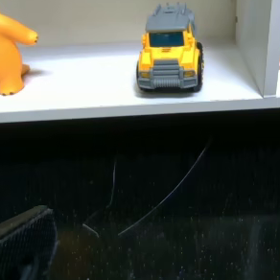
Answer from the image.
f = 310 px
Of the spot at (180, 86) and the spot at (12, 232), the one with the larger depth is the spot at (180, 86).
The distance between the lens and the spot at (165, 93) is 12.1 inches.
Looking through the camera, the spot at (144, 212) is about 12.2 inches away.
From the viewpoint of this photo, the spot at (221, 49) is 15.6 inches away.
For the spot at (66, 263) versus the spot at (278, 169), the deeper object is the spot at (278, 169).
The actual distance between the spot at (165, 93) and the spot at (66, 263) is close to 6.9 inches.
